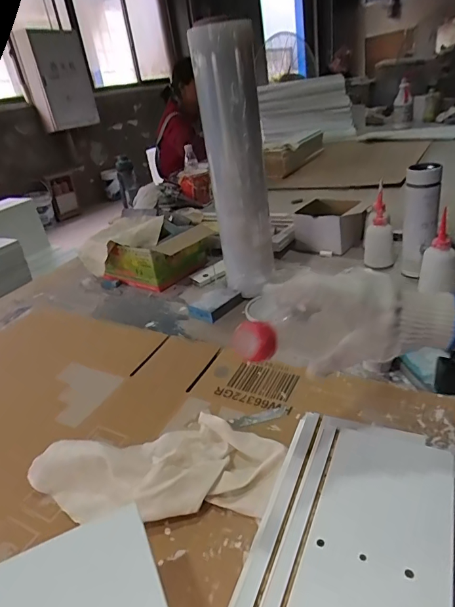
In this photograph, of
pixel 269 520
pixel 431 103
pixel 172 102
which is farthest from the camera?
pixel 431 103

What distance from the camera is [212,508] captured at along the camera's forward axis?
0.472m

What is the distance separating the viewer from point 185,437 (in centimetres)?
54.3

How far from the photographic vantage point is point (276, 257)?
1.081 m

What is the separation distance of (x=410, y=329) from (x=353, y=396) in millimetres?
249

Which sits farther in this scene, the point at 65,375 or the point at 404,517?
the point at 65,375

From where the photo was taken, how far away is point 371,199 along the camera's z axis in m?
1.499

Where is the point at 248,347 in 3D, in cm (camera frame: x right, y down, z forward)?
(1.6, 3.3, 31.7)

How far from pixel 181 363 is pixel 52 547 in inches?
15.53

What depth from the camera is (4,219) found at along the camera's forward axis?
2108 mm

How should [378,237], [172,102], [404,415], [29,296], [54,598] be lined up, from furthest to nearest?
[172,102]
[29,296]
[378,237]
[404,415]
[54,598]

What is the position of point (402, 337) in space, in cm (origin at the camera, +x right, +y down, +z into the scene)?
(14.7, 2.8, 35.3)

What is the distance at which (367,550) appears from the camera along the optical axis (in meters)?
0.318

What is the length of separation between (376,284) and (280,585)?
251mm

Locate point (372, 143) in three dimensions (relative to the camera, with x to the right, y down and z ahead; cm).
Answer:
(74.7, -82.5, 216.7)

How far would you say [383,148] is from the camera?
84.01 inches

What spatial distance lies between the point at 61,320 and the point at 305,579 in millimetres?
580

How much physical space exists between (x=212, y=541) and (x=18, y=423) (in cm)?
37.3

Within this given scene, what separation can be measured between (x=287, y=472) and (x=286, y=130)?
85.57 inches

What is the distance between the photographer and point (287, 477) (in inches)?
15.63

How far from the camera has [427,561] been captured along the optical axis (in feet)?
0.995

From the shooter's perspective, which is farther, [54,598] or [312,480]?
[312,480]
